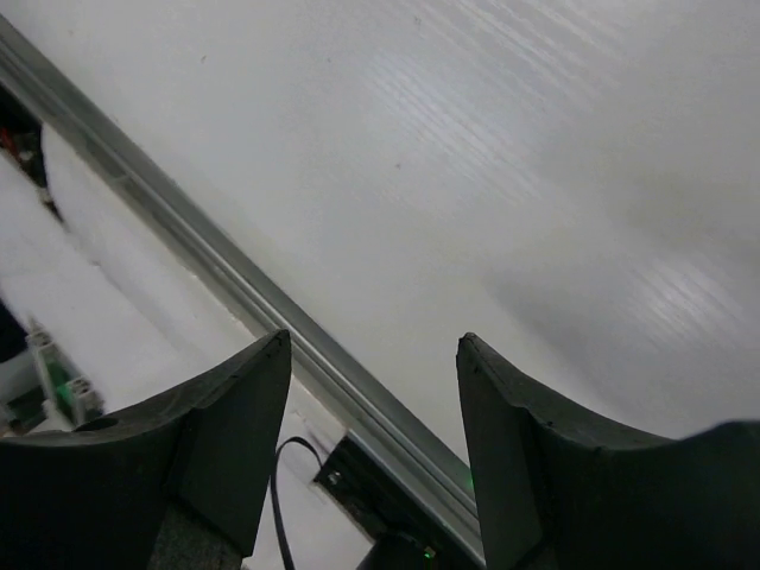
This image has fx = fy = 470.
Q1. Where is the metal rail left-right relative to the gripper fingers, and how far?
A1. 2.8 centimeters to the right

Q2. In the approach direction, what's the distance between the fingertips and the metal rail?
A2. about 2.8 centimeters

